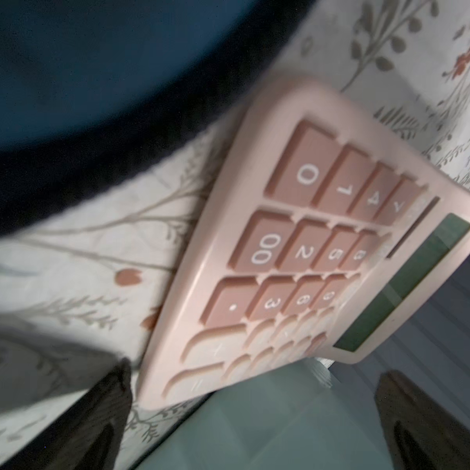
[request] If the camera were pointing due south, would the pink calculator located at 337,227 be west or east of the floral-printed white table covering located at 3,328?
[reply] west
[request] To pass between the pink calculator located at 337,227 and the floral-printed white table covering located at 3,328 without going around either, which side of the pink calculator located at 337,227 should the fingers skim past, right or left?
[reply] left
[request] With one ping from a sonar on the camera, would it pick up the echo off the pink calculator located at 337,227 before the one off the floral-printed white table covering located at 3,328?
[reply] no
